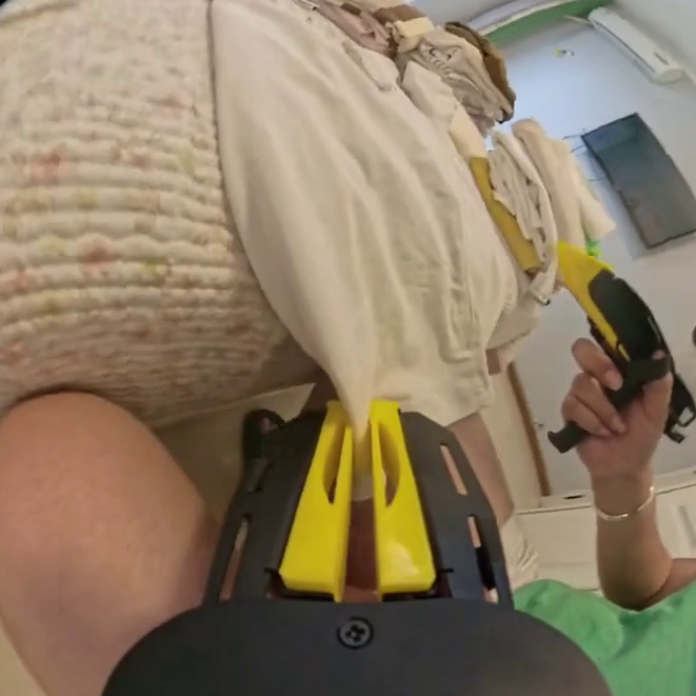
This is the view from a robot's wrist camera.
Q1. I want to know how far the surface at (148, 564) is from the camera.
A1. Around 7.5 centimetres.

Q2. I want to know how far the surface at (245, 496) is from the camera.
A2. Around 7.3 centimetres.

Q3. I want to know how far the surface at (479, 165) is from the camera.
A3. Around 52.4 centimetres.

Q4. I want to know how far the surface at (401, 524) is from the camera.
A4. Around 6.5 centimetres.

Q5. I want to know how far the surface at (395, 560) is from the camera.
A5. Around 5.6 centimetres.

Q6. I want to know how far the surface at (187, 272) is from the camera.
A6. Around 11.1 centimetres.

